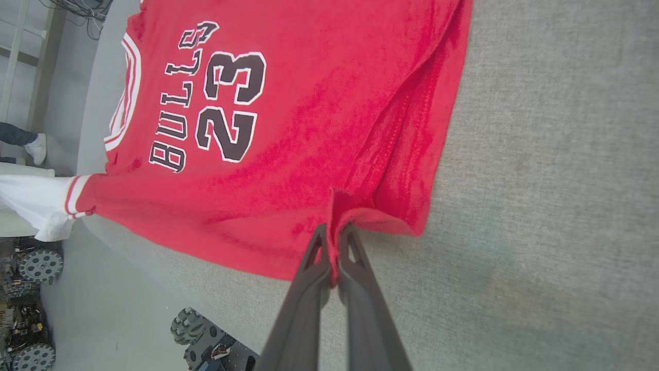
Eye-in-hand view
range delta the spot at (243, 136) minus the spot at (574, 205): 0.09 m
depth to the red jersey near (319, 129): 0.17 m
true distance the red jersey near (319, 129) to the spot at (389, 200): 0.07 m
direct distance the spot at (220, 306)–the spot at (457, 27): 0.26 m
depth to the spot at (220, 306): 0.22 m
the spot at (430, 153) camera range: 0.14 m
